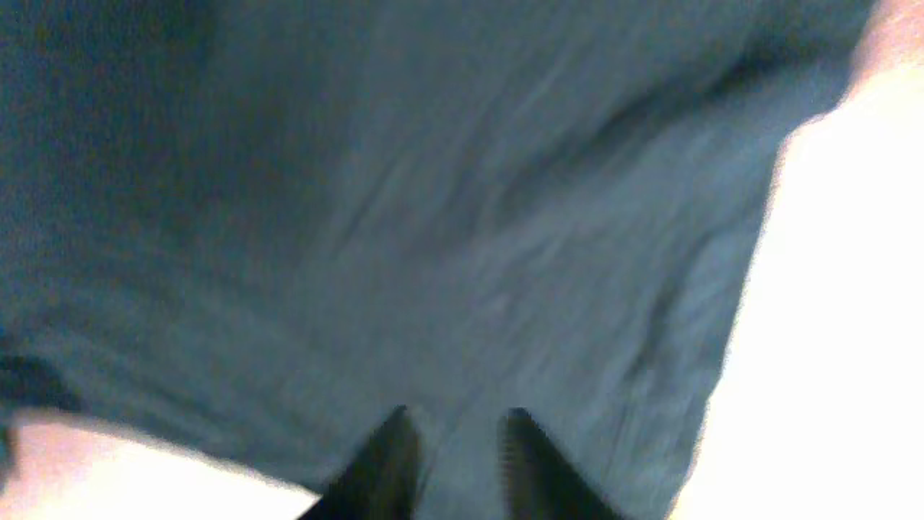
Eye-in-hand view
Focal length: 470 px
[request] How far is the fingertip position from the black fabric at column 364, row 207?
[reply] Approximately 0.140 metres
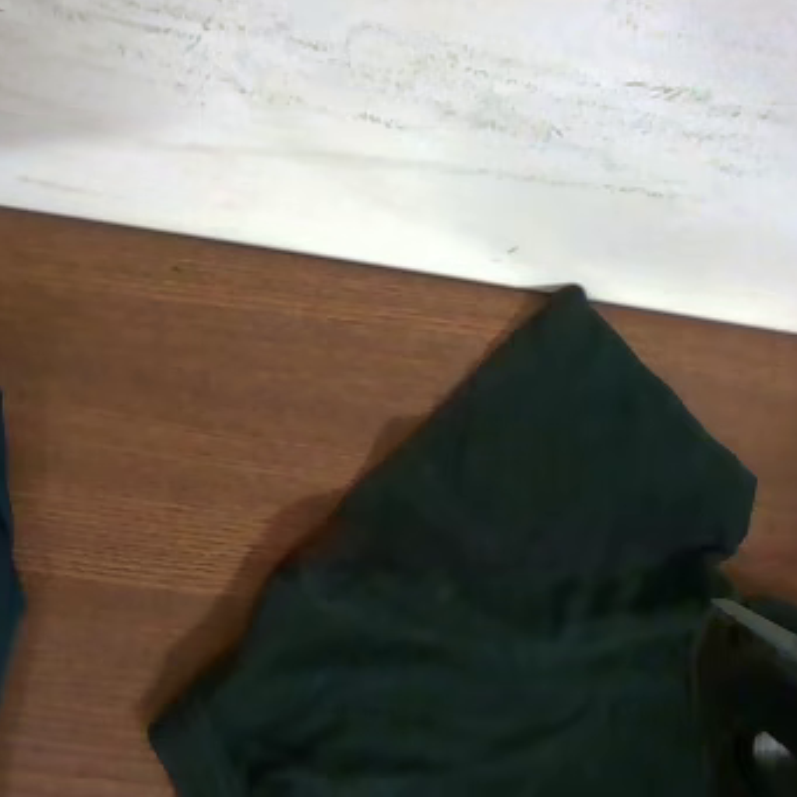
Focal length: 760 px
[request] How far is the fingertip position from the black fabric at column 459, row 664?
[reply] Approximately 0.232 metres
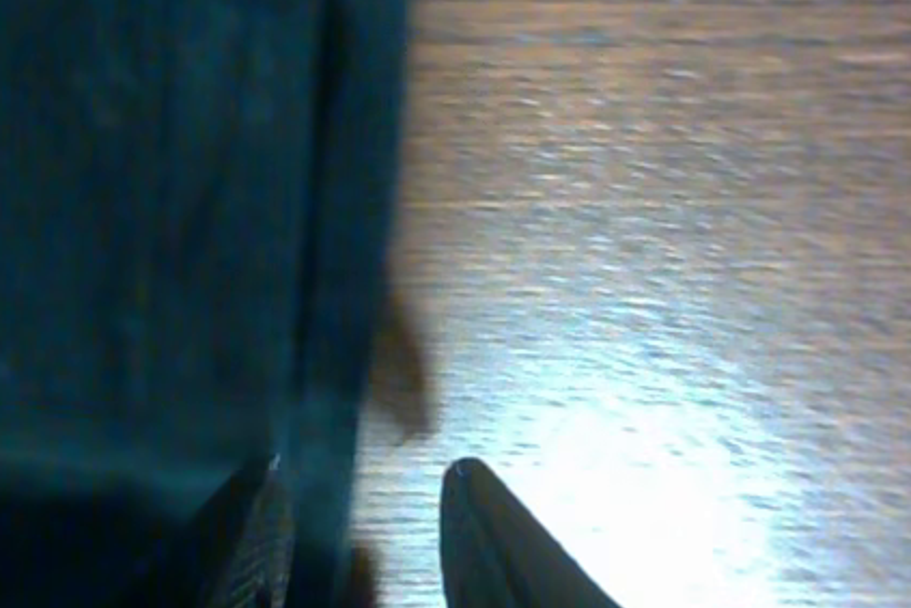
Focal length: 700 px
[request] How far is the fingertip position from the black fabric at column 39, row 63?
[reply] Approximately 0.073 metres
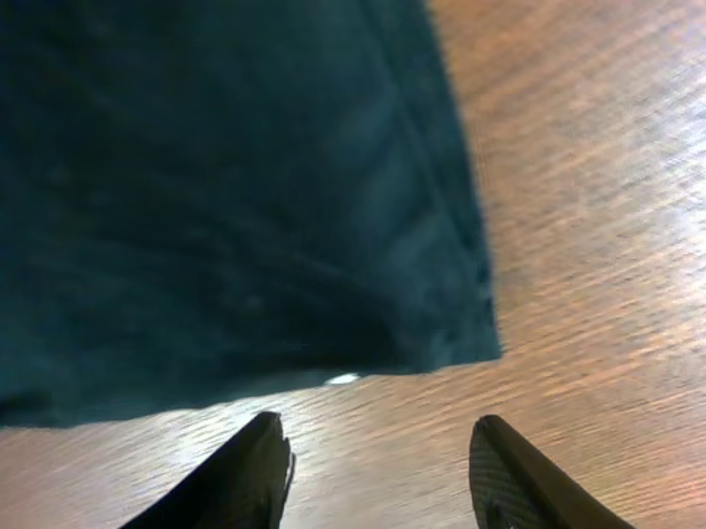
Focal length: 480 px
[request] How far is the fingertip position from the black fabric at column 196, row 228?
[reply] Approximately 0.069 metres
